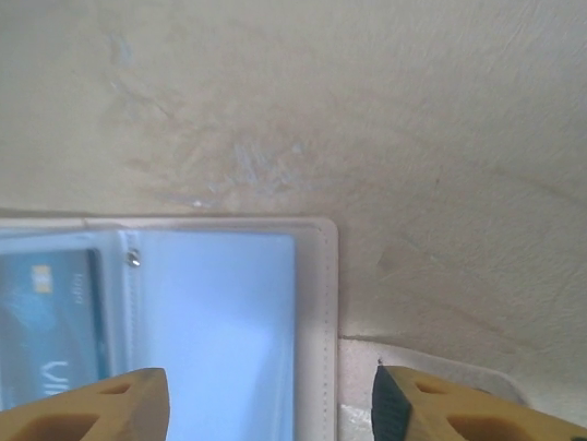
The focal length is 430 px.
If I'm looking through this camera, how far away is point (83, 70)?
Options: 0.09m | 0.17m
0.17m
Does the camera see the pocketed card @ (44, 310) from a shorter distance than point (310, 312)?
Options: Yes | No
No
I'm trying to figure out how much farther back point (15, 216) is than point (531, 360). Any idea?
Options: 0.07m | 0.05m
0.05m
